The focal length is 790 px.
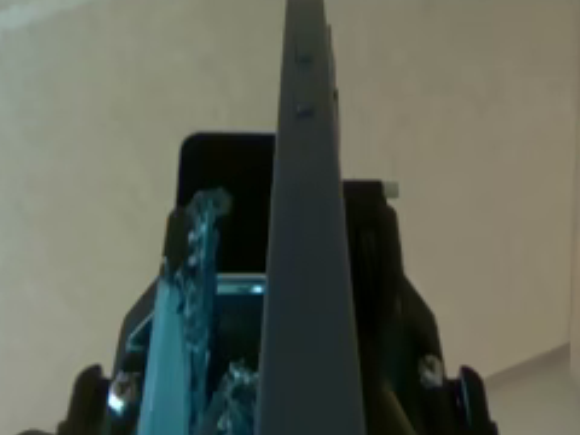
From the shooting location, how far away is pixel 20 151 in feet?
1.67

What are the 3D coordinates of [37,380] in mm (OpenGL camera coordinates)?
(-215, -138, -705)

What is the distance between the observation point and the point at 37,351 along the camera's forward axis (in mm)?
674

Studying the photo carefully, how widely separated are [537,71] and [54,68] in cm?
34.2

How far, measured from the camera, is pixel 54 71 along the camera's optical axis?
468 mm

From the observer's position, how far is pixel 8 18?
43.4cm

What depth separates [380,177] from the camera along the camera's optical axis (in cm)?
61.5

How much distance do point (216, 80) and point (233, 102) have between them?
2.3 centimetres

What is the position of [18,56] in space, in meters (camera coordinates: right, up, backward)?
(-0.156, 0.093, -0.453)

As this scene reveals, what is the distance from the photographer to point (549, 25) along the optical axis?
53.6 centimetres

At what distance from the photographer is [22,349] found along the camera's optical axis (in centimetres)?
66.7

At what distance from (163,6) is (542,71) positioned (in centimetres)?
29.1

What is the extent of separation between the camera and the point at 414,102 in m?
0.56

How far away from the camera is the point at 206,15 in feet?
1.52

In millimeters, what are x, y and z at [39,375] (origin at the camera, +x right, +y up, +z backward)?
(-212, -133, -700)
